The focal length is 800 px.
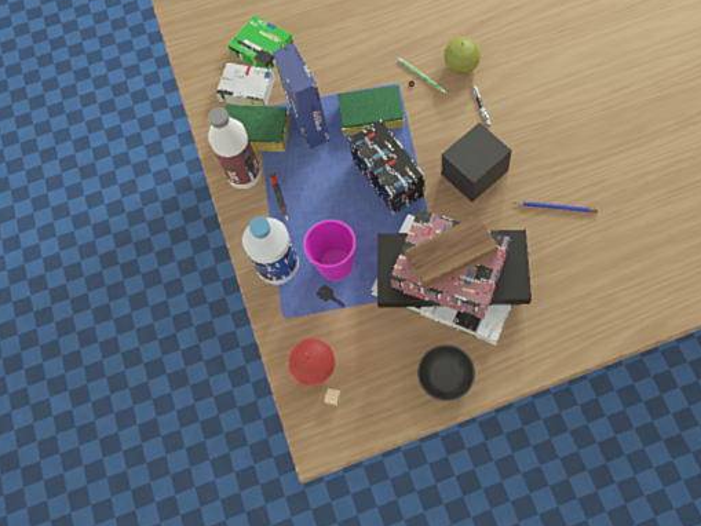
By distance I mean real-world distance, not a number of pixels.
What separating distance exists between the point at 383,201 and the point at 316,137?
0.163 m

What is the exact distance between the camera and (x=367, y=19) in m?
1.480

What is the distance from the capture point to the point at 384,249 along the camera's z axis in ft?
4.081

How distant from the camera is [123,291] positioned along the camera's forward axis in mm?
2241

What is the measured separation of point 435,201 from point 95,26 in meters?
1.749

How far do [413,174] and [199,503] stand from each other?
114.1 centimetres

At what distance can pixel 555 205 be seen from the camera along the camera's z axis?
50.66 inches

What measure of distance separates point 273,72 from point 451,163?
384mm

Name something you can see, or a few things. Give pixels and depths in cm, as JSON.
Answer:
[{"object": "box", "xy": [475, 161], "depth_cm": 126.3}, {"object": "cup", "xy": [331, 248], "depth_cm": 129.6}, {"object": "bottle", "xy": [270, 249], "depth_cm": 119.1}]

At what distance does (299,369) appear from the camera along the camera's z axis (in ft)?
3.846

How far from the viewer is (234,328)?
2.165m

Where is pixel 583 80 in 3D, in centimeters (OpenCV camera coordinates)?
(41.3, -32.4, 138.3)

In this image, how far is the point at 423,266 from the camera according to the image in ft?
3.740

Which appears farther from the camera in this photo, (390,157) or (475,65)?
(475,65)

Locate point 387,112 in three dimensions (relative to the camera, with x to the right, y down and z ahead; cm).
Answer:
(6.4, -26.0, 136.1)

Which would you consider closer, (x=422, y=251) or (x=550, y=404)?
(x=422, y=251)

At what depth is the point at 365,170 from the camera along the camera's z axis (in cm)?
131.4
